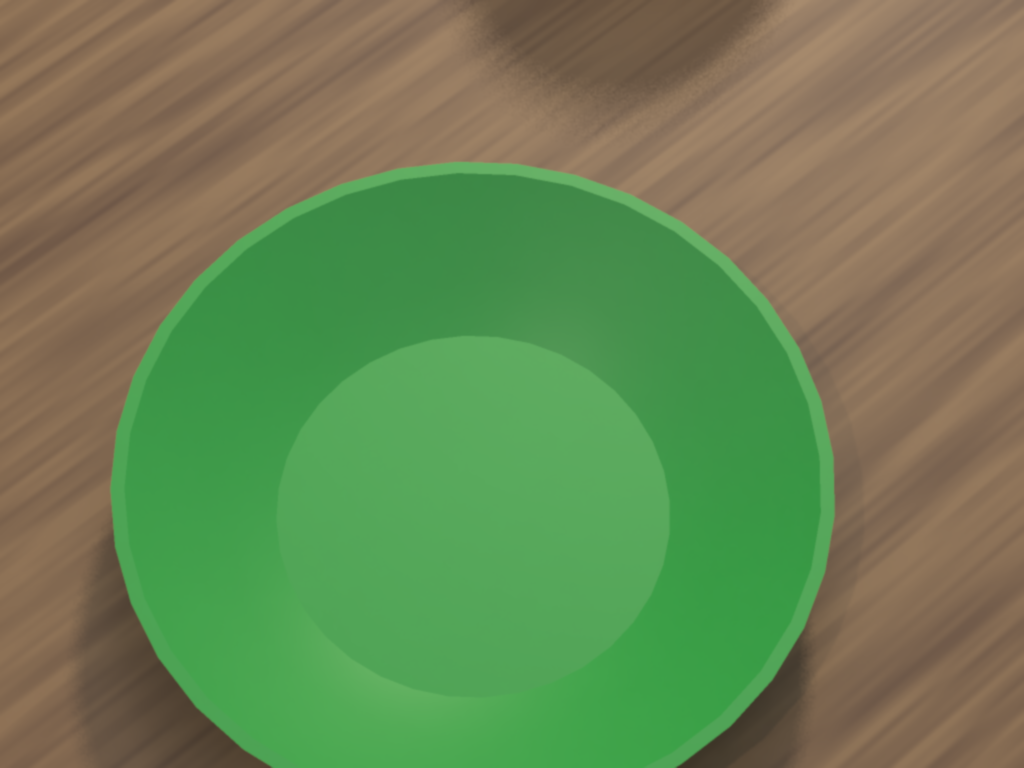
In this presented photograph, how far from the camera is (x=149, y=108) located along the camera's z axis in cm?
64.1

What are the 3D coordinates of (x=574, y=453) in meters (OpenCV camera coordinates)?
(0.014, 0.016, 0.598)

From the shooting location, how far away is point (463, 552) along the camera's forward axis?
0.586 meters

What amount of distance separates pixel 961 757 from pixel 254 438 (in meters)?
0.171

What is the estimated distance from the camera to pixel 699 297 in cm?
59.8

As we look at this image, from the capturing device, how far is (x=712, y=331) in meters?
0.596

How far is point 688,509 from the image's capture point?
0.590 m

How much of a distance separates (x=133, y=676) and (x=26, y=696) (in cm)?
2.3

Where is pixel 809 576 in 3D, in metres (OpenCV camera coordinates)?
(0.063, 0.041, 0.563)

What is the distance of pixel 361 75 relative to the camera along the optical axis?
646 millimetres

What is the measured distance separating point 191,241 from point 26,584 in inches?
3.67

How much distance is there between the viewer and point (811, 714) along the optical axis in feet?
1.887

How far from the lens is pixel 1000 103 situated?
2.117 feet

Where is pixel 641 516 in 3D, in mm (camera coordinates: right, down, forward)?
(29, 30, 591)

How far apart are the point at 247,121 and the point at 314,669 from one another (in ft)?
0.477

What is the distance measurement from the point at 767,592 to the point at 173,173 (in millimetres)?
179

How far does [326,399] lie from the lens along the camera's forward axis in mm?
603

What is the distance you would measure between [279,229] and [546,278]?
0.063m
